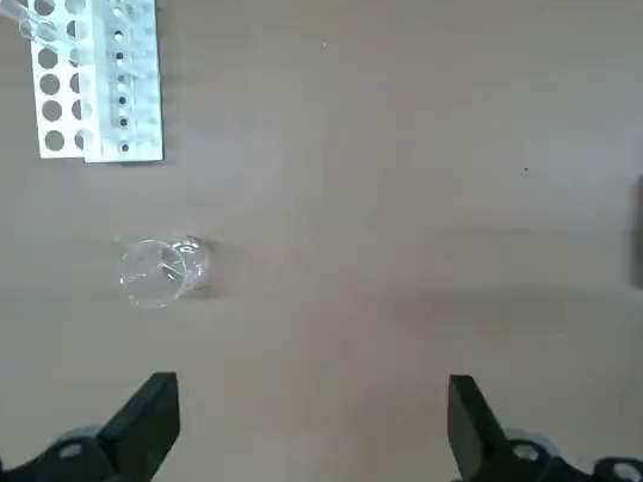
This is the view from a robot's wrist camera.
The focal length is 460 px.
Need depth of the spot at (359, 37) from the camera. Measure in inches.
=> 22.9 in.
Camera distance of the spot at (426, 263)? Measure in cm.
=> 60.3 cm.
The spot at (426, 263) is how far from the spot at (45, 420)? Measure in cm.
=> 56.9 cm.
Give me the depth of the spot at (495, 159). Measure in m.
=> 0.583 m.
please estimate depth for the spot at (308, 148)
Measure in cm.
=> 60.0 cm.
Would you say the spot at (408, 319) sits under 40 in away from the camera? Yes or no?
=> Yes.
